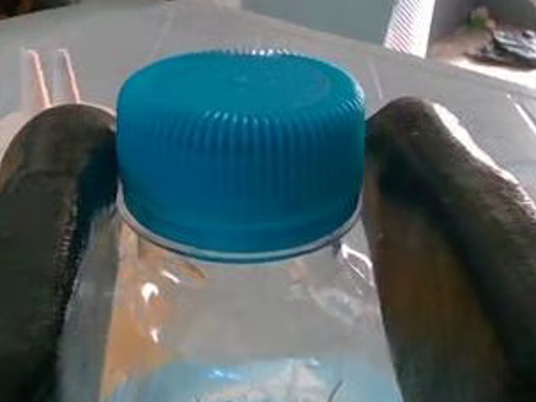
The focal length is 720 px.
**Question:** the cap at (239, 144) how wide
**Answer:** 0.031 meters

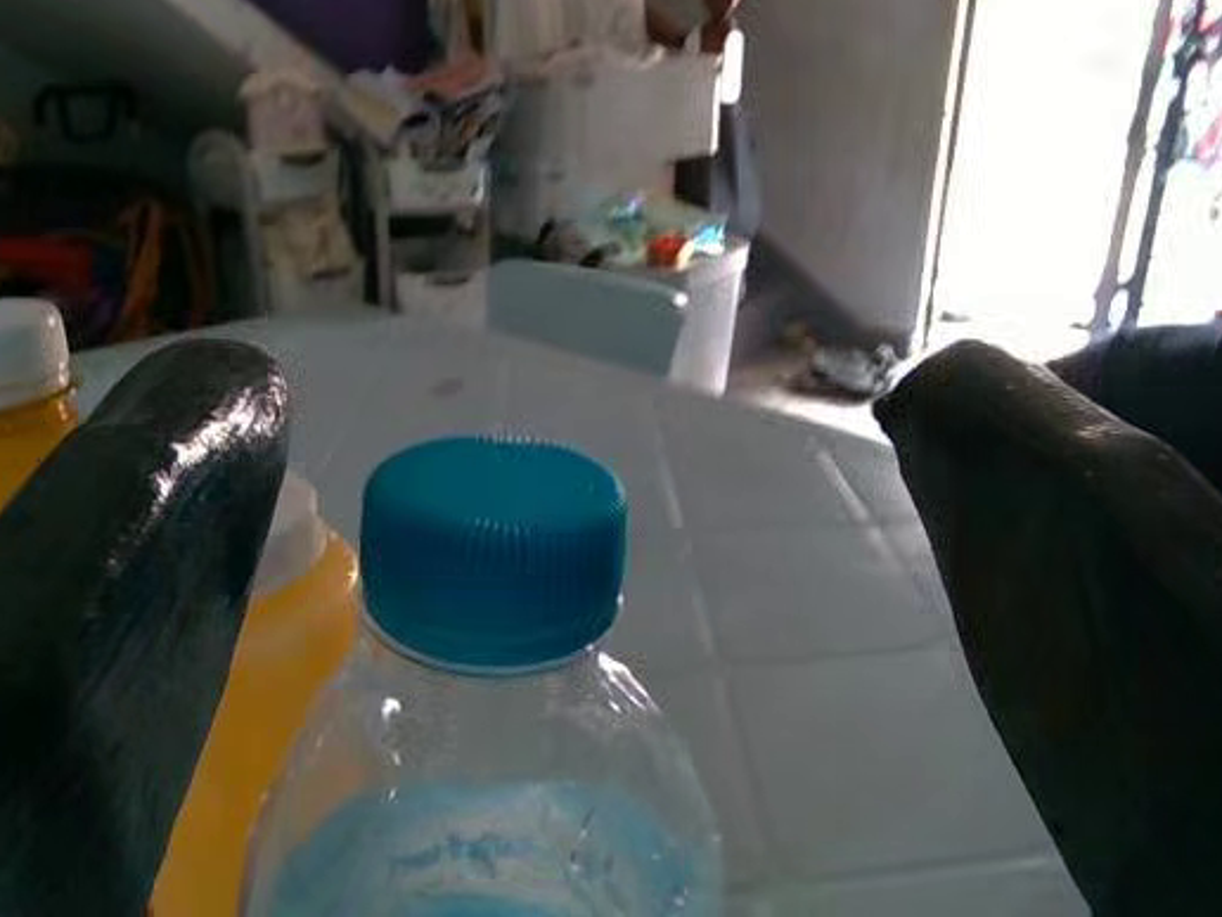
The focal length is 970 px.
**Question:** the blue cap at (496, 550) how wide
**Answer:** 0.030 meters

